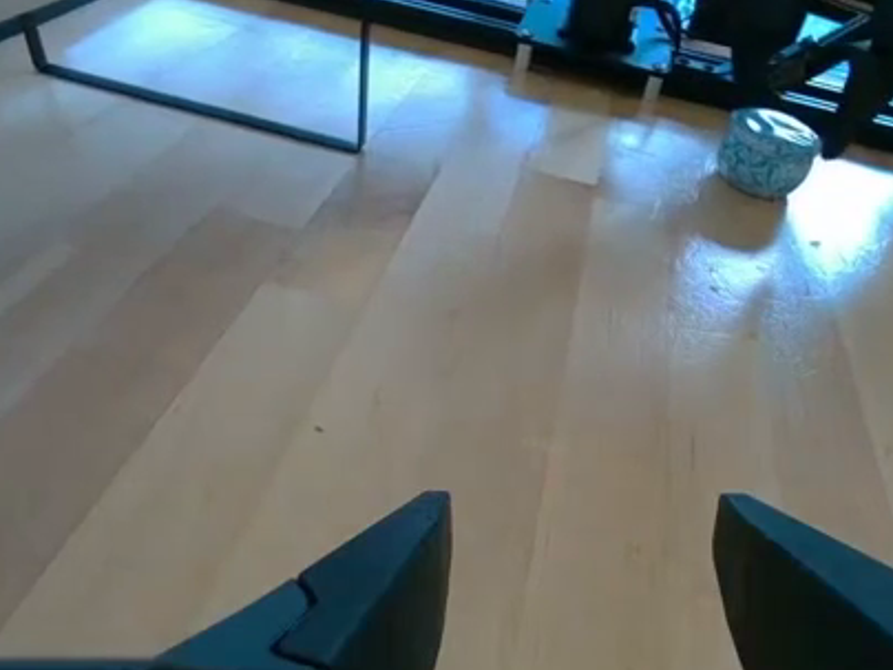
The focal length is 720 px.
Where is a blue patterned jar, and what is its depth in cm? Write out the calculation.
Location: (770, 147)
Edges: (723, 139), (809, 168)
Apparent size = √((809 − 723)² + (168 − 139)²) = 91 px
Real size ≈ 6.0 cm
Distance = focal length × real size ÷ apparent size = 720 × 6.0 ÷ 91 = 47.5 cm
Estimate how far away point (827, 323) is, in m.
0.389
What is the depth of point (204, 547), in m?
0.227
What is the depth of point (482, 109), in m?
0.508
